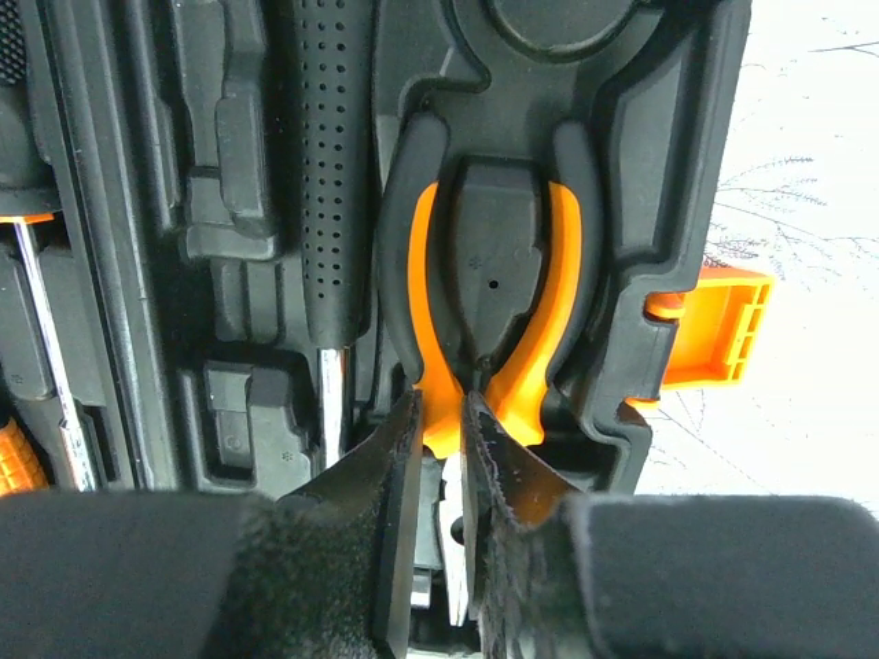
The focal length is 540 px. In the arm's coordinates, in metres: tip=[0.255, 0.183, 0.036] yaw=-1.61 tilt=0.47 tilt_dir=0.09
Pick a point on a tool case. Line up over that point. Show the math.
Tool case: at (199, 124)
Where the gripper would land: (441, 402)
Error right in the image ≈ -0.060 m
Error up in the image ≈ 0.073 m
Image right, in the arm's axes = (cos(yaw), sin(yaw)) = (cos(-1.61), sin(-1.61)) = (-0.039, -0.999)
Image up, in the arm's axes = (-sin(yaw), cos(yaw)) = (0.999, -0.039)
Move = error right × image right + error up × image up = -0.060 × (-0.039, -0.999) + 0.073 × (0.999, -0.039) = (0.075, 0.057) m
New position = tip + move = (0.255, 0.183) + (0.075, 0.057) = (0.330, 0.240) m
Length of the move = √(0.075² + 0.057²) = 0.094 m
Already lined up (within 0.02 m)? 0.094 ≥ 0.02, so no
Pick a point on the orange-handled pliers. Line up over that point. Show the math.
Orange-handled pliers: at (517, 390)
Where the gripper would land: (441, 402)
Error right in the image ≈ 0.020 m
Error up in the image ≈ 0.007 m
Image right, in the arm's axes = (cos(yaw), sin(yaw)) = (cos(-1.61), sin(-1.61)) = (-0.039, -0.999)
Image up, in the arm's axes = (-sin(yaw), cos(yaw)) = (0.999, -0.039)
Move = error right × image right + error up × image up = 0.020 × (-0.039, -0.999) + 0.007 × (0.999, -0.039) = (0.006, -0.020) m
New position = tip + move = (0.255, 0.183) + (0.006, -0.020) = (0.261, 0.163) m
Length of the move = √(0.006² + (-0.020)²) = 0.021 m
Already lined up (within 0.02 m)? 0.021 ≥ 0.02, so no
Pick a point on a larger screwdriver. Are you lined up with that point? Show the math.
Larger screwdriver: at (334, 40)
Where the gripper would land: (441, 402)
Error right in the image ≈ -0.025 m
Error up in the image ≈ 0.090 m
Image right, in the arm's axes = (cos(yaw), sin(yaw)) = (cos(-1.61), sin(-1.61)) = (-0.039, -0.999)
Image up, in the arm's axes = (-sin(yaw), cos(yaw)) = (0.999, -0.039)
Move = error right × image right + error up × image up = -0.025 × (-0.039, -0.999) + 0.090 × (0.999, -0.039) = (0.091, 0.021) m
New position = tip + move = (0.255, 0.183) + (0.091, 0.021) = (0.346, 0.204) m
Length of the move = √(0.091² + 0.021²) = 0.093 m
Lined up (within 0.02 m)? 0.093 ≥ 0.02, so no
